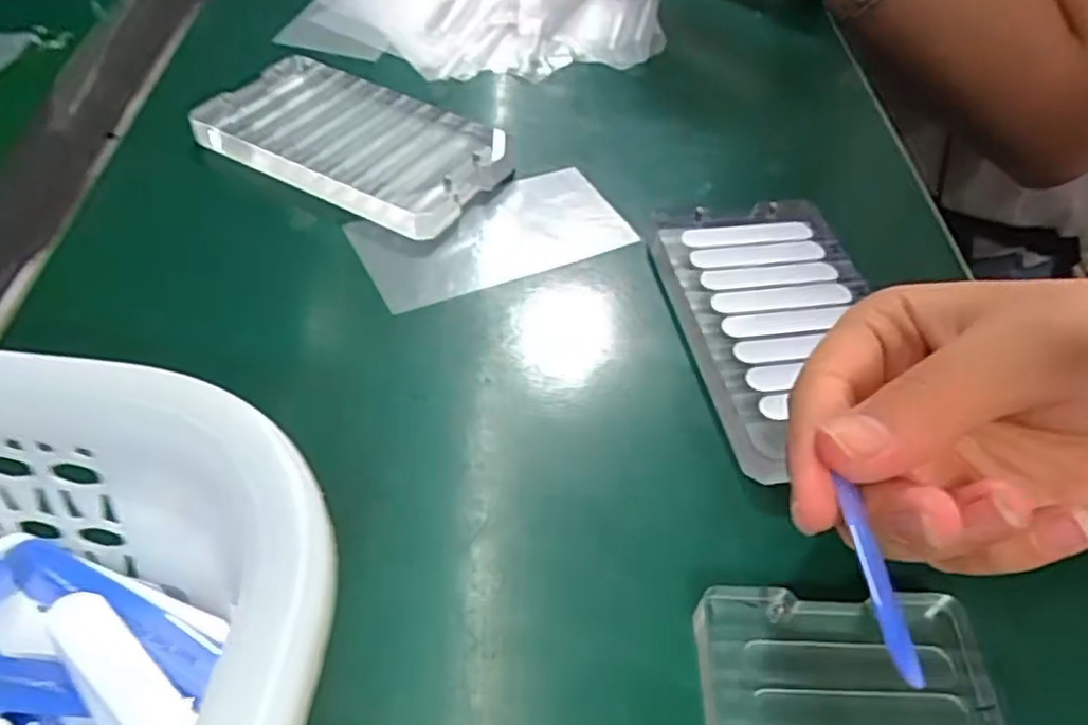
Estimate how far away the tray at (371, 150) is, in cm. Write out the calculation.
Opposite edges: (216, 95), (484, 196)
Physical span: about 12.1 cm
Apparent span = sqrt((484 - 216)^2 + (196 - 95)^2) = 286 px
Focal length: about 750 px
Depth = focal length * physical span / apparent span = 750 * 12.1 / 286 = 31.7 cm
